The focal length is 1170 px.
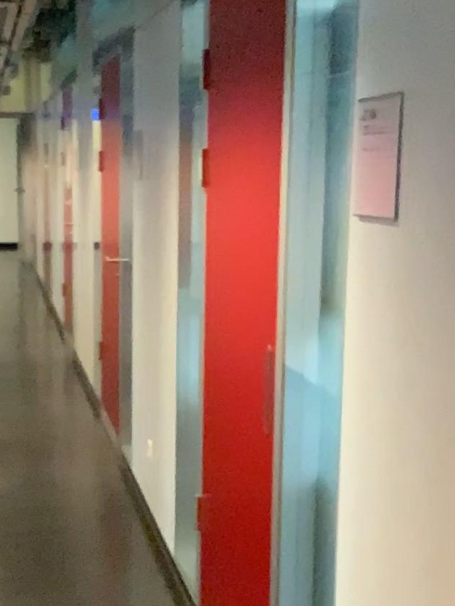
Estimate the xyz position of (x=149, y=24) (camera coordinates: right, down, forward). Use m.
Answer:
(-0.30, -1.07, 4.51)

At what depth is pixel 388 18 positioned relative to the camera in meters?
2.03

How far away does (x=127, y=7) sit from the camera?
191 inches

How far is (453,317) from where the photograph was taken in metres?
1.76

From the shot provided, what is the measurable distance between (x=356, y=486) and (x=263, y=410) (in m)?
0.89

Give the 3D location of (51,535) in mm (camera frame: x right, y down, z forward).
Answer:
(-743, 984, 4859)

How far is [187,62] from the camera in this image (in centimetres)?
396

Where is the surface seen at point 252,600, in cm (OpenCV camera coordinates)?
(7, 81, 314)

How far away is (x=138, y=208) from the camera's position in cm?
487

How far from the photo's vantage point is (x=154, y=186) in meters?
4.53

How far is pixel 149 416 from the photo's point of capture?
4666 millimetres

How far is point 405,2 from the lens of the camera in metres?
1.96

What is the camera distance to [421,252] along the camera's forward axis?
6.21 ft
